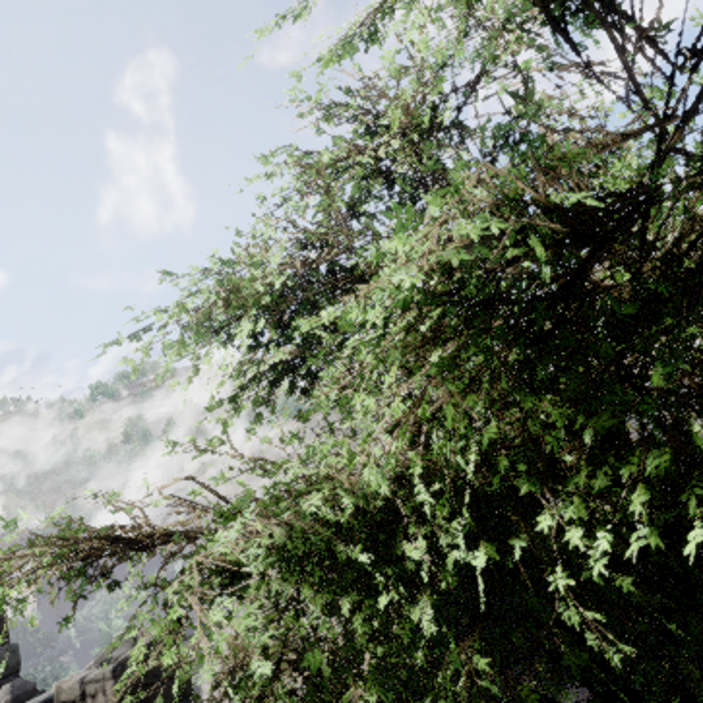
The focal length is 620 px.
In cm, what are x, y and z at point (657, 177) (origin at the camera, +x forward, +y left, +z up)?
(198, -102, 59)

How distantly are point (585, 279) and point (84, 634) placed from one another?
9125 centimetres

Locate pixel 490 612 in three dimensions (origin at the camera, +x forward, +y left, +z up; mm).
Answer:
(3389, -727, -1300)

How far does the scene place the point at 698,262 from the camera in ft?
8.01

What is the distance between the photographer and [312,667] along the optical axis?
3.47m

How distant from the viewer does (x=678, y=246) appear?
2.36 m

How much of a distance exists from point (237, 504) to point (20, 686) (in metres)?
10.8

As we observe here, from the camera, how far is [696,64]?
1.83 meters

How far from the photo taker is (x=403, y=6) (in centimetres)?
185

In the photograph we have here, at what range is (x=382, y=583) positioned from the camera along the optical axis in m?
3.30

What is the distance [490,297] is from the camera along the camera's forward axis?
235cm

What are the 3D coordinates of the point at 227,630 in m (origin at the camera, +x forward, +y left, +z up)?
(28.56, 5.22, -11.57)

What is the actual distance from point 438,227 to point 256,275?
9.15 ft

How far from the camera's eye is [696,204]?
104 inches

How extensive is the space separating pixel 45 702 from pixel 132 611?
81.5m

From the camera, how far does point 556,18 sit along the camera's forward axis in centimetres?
182

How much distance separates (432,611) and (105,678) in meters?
7.99
